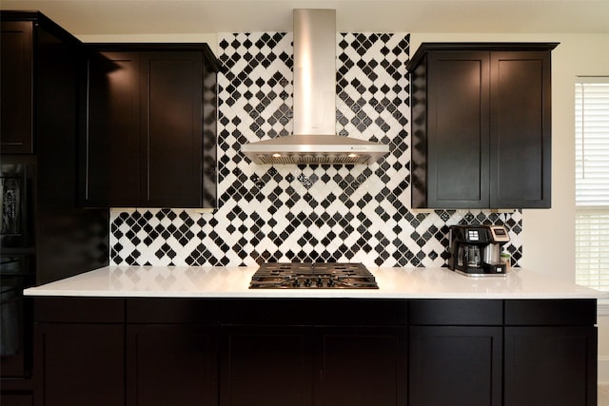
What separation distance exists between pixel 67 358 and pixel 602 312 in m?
3.65

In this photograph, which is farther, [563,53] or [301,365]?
[563,53]

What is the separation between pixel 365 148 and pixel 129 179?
1517 millimetres

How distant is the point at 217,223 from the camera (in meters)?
2.71

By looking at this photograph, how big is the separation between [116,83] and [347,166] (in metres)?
1.65

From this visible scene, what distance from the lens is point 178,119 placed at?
2361 mm

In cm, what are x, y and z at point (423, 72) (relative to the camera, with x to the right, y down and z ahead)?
(78, -85, 239)

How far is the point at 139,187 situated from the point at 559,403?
2.72 m

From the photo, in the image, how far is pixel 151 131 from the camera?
2363 mm

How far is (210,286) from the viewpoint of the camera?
6.79 ft

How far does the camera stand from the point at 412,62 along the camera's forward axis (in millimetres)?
2553

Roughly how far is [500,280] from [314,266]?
46.4 inches

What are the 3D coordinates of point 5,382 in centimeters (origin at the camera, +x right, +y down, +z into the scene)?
(-164, 98, 200)

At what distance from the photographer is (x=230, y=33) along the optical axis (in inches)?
107

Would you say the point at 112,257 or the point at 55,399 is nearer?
the point at 55,399

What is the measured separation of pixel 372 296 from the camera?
76.6 inches

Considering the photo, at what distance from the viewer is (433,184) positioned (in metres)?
2.34

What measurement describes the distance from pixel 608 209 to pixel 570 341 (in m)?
1.47

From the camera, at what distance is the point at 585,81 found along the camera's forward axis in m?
2.78

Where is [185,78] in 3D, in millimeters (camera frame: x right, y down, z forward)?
(-770, -804, 2355)

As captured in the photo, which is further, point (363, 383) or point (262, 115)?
point (262, 115)
